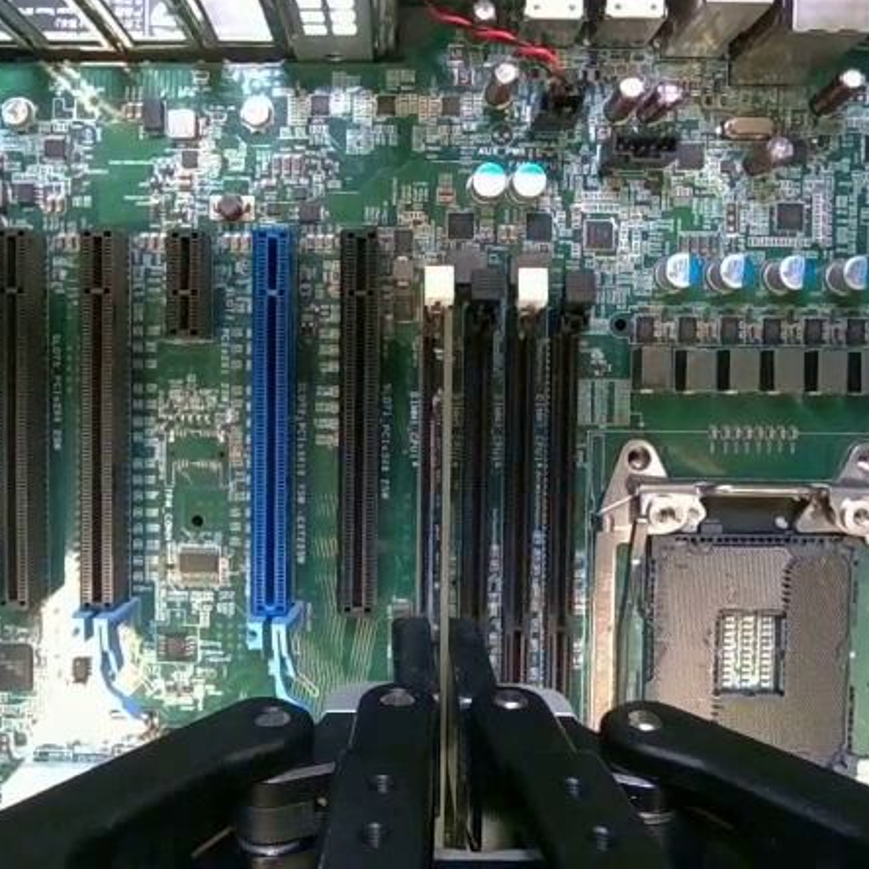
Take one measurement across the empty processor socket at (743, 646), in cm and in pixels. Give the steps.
Physical span ≈ 4.8 cm
Edge pixels: (655, 642), (849, 652)
Apparent span = √((849 − 655)² + (652 − 642)²) = 194 px
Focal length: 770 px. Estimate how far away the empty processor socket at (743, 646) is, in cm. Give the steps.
Depth = focal length × physical span ÷ apparent span = 770 × 4.8 ÷ 194 = 19.1 cm
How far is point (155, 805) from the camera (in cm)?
8.3
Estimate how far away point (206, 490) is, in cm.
19.0
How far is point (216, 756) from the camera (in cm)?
9.2
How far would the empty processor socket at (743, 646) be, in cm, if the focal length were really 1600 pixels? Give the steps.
Depth = focal length × physical span ÷ apparent span = 1600 × 4.8 ÷ 194 = 39.6 cm
